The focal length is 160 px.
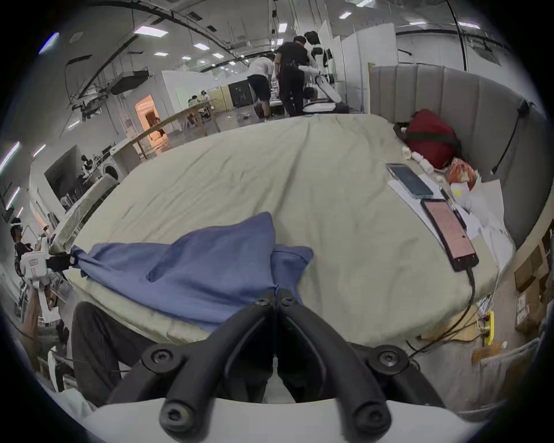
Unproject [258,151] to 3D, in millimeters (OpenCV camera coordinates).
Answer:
(-67, -249, 545)

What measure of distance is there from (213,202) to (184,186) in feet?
0.636

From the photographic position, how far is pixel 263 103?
2.493 m

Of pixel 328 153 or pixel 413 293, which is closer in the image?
pixel 413 293

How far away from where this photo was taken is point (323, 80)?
5.552 ft

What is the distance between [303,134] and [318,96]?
2.818 metres

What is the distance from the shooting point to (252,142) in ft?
2.086

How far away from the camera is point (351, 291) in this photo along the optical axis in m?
0.181

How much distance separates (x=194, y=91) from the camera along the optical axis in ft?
16.610

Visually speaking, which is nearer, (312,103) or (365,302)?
(365,302)

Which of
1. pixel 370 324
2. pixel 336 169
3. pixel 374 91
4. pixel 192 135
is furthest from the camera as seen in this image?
pixel 192 135

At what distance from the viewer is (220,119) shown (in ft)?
16.060

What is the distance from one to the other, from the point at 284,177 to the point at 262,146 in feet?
0.860

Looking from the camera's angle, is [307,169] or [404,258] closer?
[404,258]

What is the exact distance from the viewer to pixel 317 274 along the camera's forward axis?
0.208 metres

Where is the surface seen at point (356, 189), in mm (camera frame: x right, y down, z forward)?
(166, -66, 312)

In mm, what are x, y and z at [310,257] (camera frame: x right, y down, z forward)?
(46, 50, 219)

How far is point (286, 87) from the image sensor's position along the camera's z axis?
187.1 centimetres

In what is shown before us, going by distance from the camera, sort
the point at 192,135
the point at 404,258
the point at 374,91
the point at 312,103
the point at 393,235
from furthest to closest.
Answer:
the point at 192,135 → the point at 312,103 → the point at 374,91 → the point at 393,235 → the point at 404,258

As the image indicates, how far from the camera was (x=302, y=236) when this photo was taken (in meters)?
0.256

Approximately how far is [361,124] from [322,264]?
75.6cm

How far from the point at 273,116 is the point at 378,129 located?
128.14 inches

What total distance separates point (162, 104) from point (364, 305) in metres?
8.063
